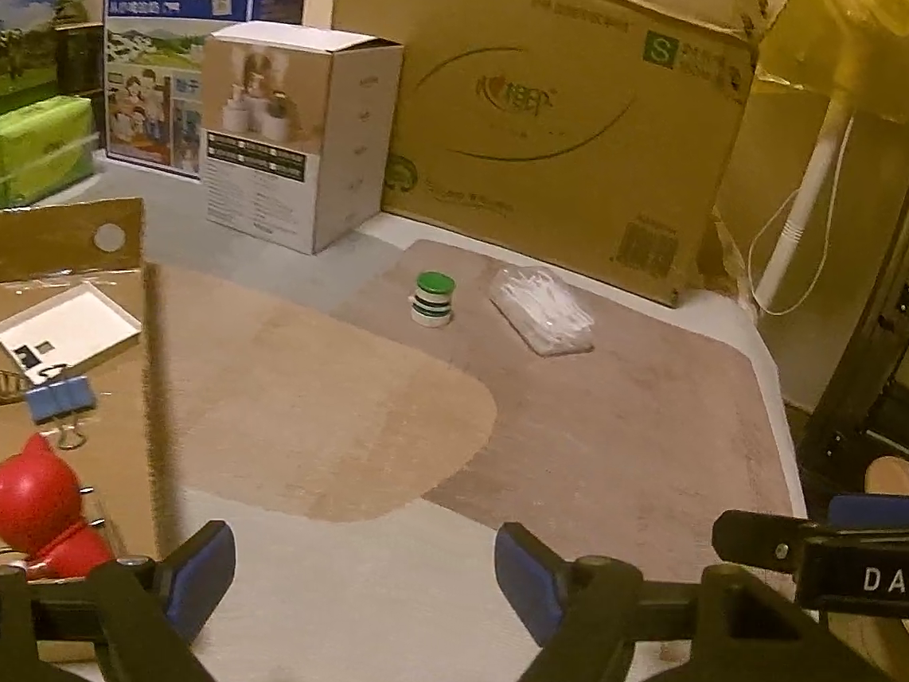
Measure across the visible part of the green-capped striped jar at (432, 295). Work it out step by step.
True size: about 4.2 cm
Edge pixels: (429, 326), (435, 271)
Apparent size = sqrt((435 - 429)^2 + (326 - 271)^2) = 55 px
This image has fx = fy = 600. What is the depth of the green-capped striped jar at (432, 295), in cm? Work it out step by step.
Distance from the camera = focal length * true size / apparent size = 600 * 4.2 / 55 = 45.8 cm
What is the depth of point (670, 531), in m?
0.317
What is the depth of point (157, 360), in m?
0.375
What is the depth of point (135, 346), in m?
0.376
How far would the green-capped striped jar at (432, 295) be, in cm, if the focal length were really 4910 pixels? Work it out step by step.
Distance from the camera = focal length * true size / apparent size = 4910 * 4.2 / 55 = 374.9 cm
